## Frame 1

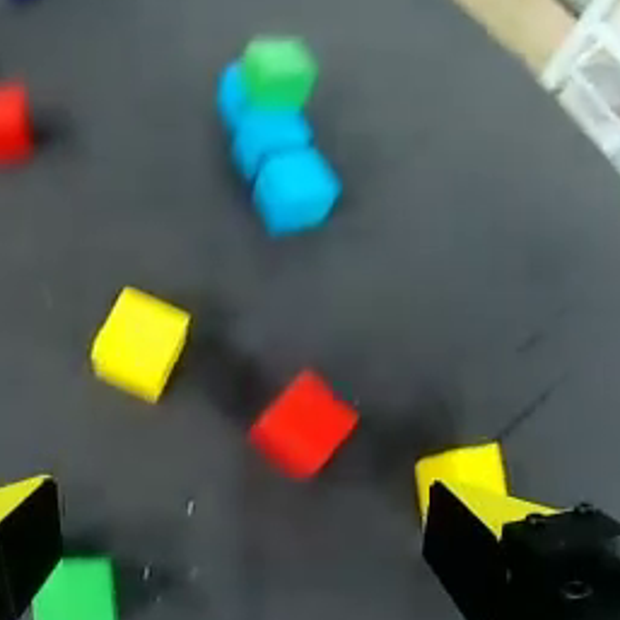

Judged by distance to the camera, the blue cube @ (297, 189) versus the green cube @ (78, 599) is farther.
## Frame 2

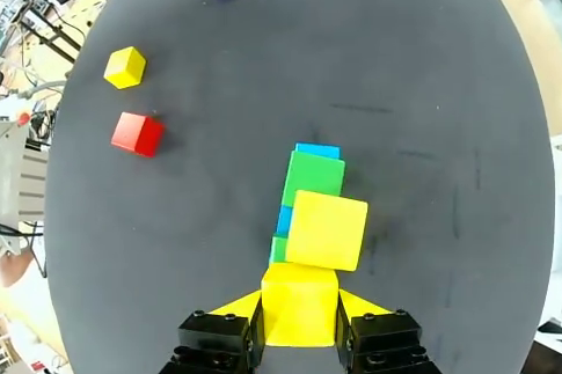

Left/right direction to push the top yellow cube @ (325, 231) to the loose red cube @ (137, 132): left.
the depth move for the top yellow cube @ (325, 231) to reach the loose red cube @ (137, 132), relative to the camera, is farther
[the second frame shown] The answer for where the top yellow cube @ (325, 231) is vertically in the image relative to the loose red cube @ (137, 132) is down.
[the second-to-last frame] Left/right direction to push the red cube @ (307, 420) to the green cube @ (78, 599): left.
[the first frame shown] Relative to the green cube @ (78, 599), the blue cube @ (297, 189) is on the right in the image.
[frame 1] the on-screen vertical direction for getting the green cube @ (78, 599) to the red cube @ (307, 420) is up
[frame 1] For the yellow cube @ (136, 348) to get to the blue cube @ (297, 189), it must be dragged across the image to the right.
